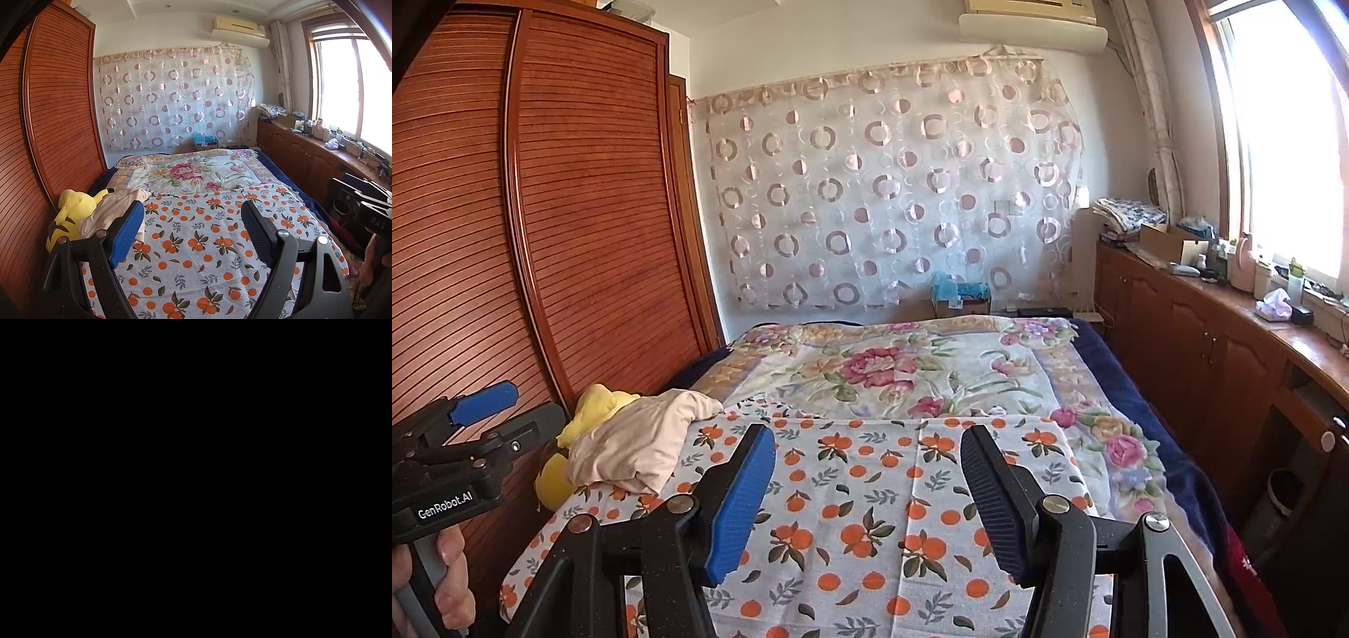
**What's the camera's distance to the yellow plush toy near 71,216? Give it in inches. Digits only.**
18.1

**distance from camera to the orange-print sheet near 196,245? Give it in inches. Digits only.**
12.6

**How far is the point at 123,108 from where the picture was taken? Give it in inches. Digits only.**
71.2

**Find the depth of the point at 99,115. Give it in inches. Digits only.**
70.5

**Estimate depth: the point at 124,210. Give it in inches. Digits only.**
13.4

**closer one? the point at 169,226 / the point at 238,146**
point at 169,226

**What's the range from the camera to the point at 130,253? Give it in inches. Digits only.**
11.4

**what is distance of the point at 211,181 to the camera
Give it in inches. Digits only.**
41.3

